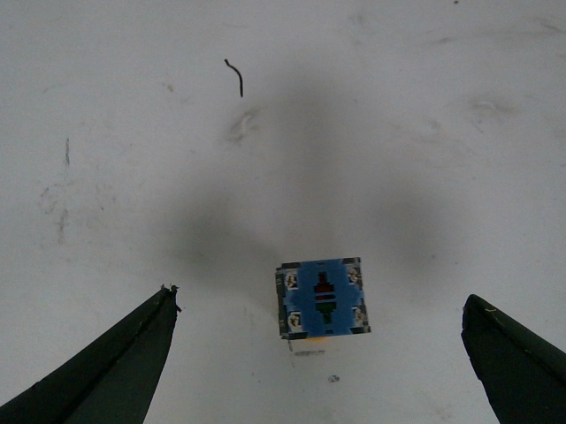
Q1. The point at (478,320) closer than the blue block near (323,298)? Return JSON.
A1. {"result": true}

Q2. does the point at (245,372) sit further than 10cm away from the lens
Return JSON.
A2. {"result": true}

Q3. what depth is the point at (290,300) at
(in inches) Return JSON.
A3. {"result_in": 5.4}

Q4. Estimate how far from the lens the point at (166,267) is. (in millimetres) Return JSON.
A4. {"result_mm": 212}

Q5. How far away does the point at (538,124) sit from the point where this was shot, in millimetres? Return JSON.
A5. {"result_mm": 241}

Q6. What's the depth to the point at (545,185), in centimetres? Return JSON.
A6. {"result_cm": 22.8}

